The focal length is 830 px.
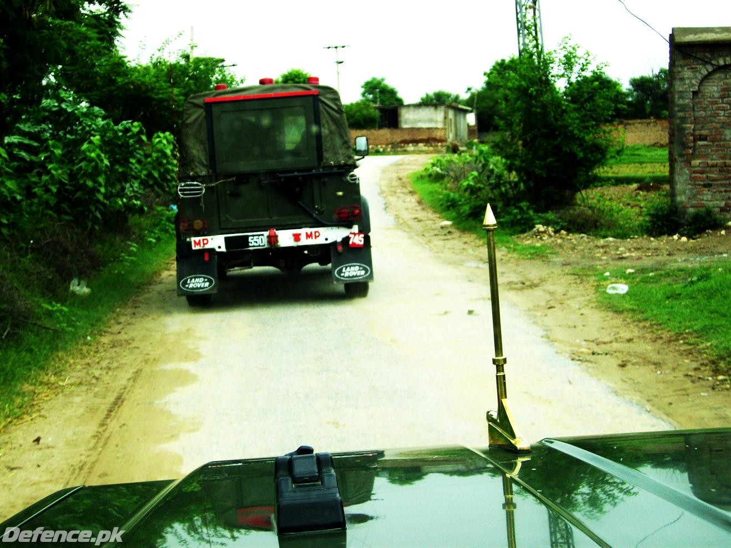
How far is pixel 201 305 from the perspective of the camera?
11.2 meters

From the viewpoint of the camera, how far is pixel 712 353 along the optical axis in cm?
717

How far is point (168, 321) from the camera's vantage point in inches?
402

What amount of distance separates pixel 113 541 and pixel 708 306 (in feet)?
25.5

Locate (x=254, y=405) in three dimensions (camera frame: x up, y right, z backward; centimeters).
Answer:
(-102, -86, -646)

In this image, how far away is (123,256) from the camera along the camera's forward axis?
14.1 m

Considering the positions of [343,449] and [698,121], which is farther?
[698,121]

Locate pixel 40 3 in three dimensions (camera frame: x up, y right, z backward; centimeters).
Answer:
(288, -346, -889)

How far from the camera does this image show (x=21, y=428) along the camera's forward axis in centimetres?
618

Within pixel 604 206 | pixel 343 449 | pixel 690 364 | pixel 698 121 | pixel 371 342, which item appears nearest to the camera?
pixel 343 449

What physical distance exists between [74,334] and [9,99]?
3.07 m

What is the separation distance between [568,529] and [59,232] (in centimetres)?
1064

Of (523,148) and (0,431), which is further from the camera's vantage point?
(523,148)

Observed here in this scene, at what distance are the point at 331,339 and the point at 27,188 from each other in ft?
16.8

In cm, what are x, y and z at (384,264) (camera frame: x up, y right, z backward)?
(17, 32, -1432)

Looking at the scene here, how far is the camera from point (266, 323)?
9773 mm

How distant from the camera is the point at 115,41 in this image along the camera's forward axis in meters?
13.2

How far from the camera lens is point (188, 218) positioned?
34.8 ft

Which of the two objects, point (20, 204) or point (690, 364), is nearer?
point (690, 364)

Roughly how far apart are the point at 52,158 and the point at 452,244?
799 centimetres

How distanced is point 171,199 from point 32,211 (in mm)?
10173

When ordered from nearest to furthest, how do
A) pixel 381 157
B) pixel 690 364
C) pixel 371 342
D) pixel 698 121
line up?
1. pixel 690 364
2. pixel 371 342
3. pixel 698 121
4. pixel 381 157

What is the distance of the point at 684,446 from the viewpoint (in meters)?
2.59
